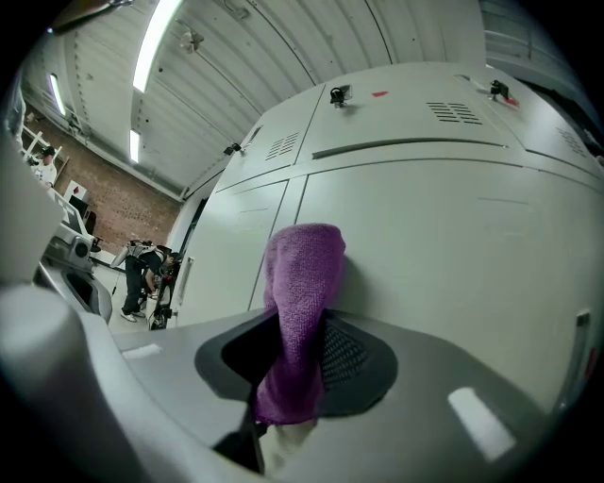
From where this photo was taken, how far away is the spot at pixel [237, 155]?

~0.386 metres

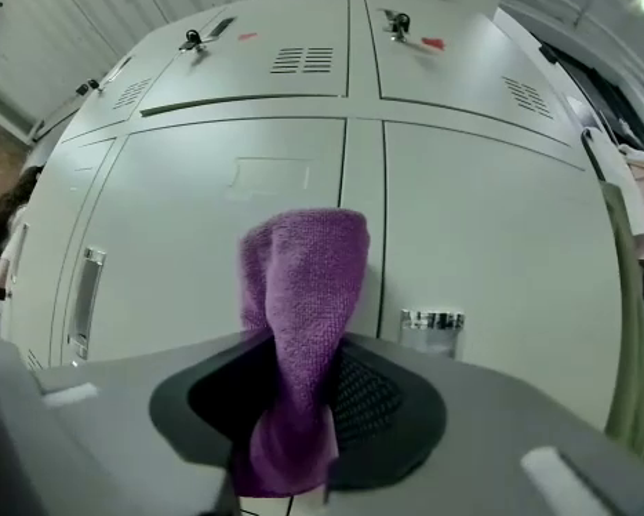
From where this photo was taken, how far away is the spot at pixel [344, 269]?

~0.098 metres

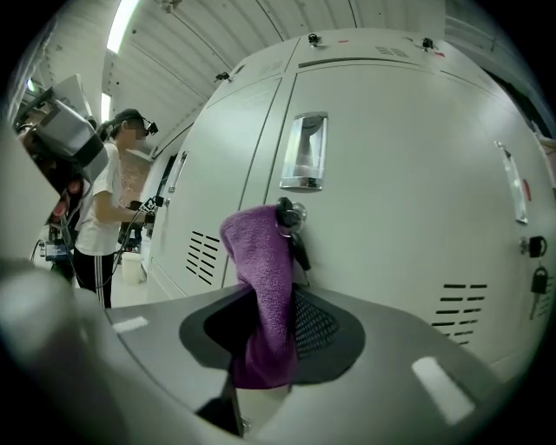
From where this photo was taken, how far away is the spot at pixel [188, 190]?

~0.214 metres

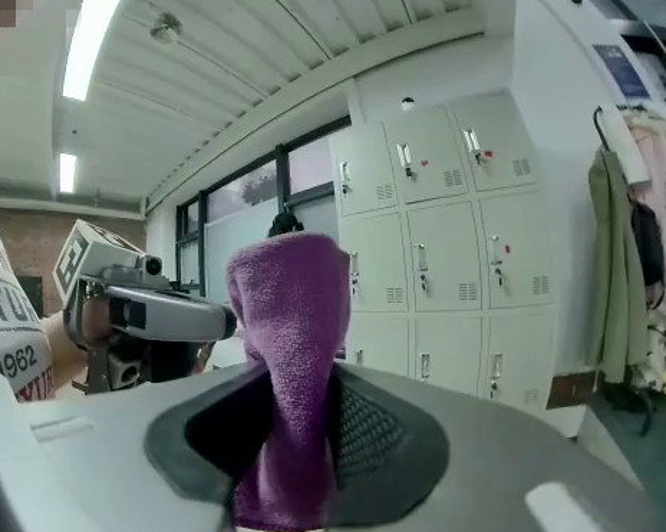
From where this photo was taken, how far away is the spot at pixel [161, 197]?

~2.871 metres

